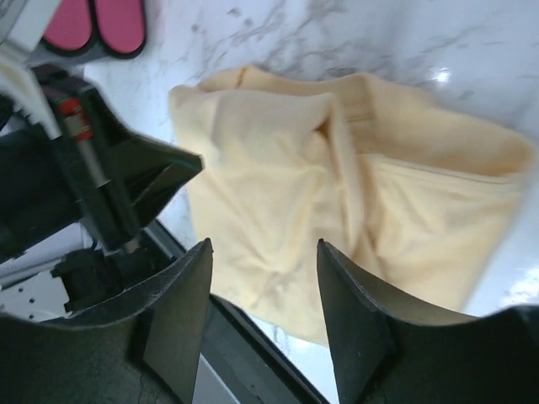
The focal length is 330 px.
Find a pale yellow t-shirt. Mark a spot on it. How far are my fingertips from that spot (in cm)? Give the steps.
Where the fingertips would meet: pixel (263, 248), depth ≈ 14.9 cm
Pale yellow t-shirt: pixel (352, 162), depth ≈ 21.4 cm
Forward = object depth − fingertip depth = 21.4 − 14.9 = 6.5 cm
Right of the fingertips ≈ 5.7 cm
Down from the fingertips ≈ -4.7 cm
Distance = √(forward² + right² + down²) = √(6.5² + 5.7² + (-4.7)²) = 9.8 cm
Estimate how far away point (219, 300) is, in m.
0.448
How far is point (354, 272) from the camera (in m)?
0.105
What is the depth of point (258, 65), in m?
0.294
